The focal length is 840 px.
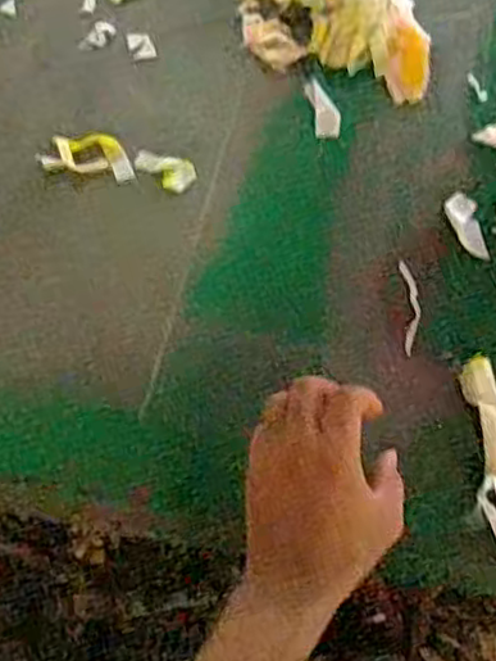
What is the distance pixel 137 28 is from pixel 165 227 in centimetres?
22.7

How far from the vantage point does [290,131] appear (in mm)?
766

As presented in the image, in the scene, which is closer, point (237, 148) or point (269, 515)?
point (269, 515)

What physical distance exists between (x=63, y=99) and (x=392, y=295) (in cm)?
36.4

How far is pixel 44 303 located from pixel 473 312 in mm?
358

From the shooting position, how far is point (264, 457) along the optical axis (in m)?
0.535

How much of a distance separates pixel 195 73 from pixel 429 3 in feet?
0.792

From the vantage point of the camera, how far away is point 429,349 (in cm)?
65.9

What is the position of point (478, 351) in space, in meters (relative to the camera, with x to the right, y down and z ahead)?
(0.183, 0.016, 0.646)

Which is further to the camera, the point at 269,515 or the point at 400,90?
the point at 400,90

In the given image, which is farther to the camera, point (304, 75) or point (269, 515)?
point (304, 75)

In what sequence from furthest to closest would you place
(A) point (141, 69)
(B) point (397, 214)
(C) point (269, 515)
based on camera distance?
(A) point (141, 69) → (B) point (397, 214) → (C) point (269, 515)

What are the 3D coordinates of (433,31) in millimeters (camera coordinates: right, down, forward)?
(180, -288, 797)

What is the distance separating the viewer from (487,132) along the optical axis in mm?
737

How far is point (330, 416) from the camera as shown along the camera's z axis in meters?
0.527

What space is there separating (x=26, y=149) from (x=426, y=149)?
36.1cm

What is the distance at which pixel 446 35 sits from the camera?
2.602 ft

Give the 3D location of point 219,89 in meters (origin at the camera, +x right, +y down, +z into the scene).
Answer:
(-0.024, -0.224, 0.799)

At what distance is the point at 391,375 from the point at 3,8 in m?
0.533

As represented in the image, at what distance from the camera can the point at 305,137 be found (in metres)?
0.761

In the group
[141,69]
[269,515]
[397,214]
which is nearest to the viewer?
[269,515]

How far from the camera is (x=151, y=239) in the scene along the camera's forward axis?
74.6 centimetres

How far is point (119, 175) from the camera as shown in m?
0.770
